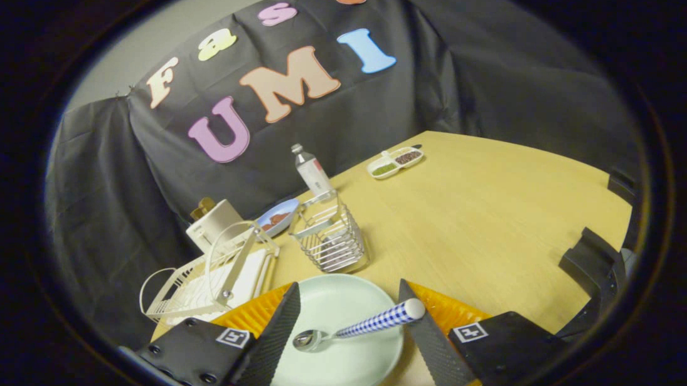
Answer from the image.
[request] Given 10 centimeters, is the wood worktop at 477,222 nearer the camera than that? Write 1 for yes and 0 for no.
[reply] 0
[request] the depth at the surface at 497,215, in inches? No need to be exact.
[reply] I'd say 9 inches.
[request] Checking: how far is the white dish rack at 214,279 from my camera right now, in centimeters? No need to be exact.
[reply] 45 centimeters, roughly.
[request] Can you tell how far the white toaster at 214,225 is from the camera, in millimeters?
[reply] About 510 millimeters.
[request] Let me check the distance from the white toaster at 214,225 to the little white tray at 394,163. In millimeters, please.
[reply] About 561 millimeters, straight-line.
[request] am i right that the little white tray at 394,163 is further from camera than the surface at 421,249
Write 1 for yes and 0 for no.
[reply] 1
